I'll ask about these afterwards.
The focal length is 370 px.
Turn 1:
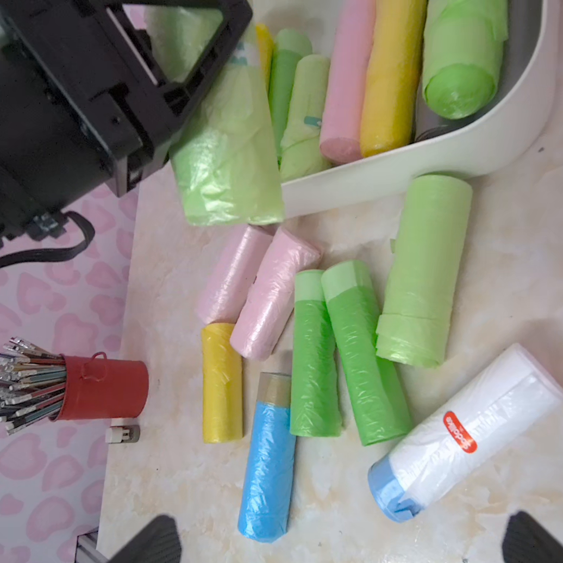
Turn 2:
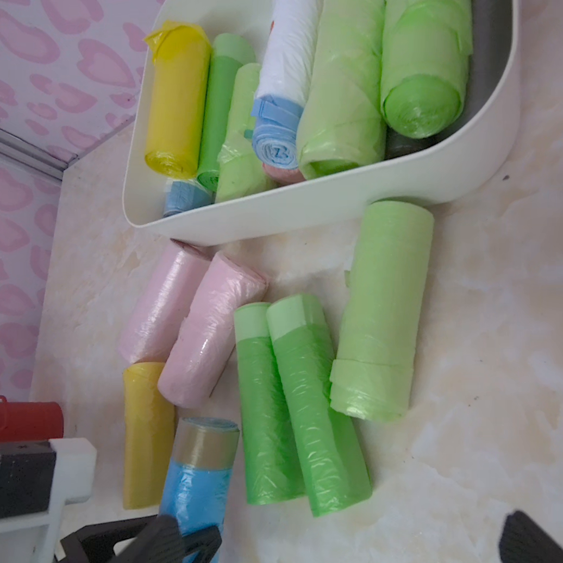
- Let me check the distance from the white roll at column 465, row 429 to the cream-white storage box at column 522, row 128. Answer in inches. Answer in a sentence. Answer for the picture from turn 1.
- As the crow flies, the white roll at column 465, row 429 to the cream-white storage box at column 522, row 128 is 7.5 inches.
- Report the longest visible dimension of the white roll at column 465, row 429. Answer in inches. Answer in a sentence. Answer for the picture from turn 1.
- Along its longest axis, the white roll at column 465, row 429 measures 5.7 inches.
